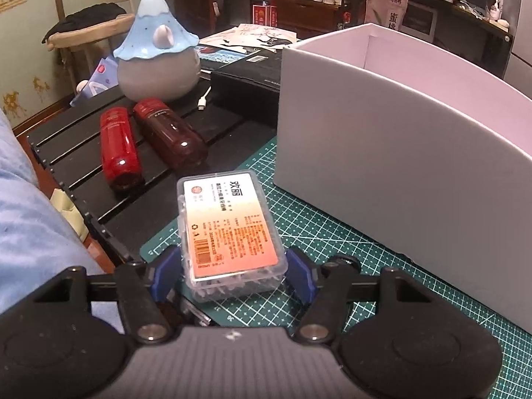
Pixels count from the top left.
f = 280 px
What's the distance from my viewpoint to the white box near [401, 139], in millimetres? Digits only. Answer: 129
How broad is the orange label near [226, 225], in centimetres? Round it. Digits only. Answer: 4
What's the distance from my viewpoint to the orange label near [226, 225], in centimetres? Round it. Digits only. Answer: 14
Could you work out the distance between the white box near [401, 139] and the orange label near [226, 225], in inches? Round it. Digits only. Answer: 4
